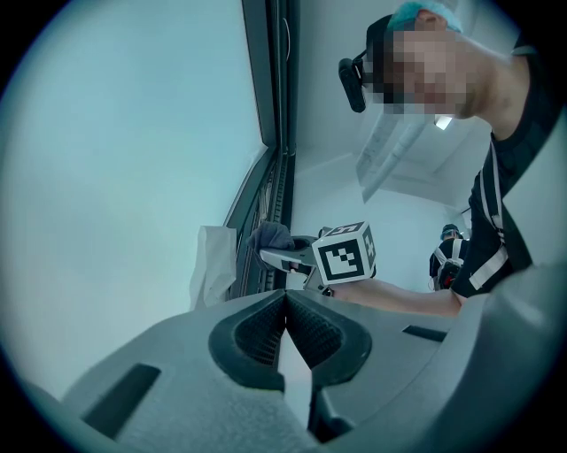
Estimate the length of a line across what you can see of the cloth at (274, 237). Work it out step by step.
Actual size ~ 8.5 cm
Endpoints: (254, 255), (287, 227)
Size in the image = sqrt((287 - 254)**2 + (255 - 227)**2) = 43 px
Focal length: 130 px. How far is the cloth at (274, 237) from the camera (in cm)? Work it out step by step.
Distance = focal length * actual size / size in the image = 130 * 8.5 / 43 = 25.7 cm
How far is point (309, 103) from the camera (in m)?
0.390
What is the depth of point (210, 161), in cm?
24.5
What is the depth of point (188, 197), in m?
0.211
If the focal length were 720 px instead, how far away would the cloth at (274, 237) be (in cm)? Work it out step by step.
Distance = focal length * actual size / size in the image = 720 * 8.5 / 43 = 142.3 cm
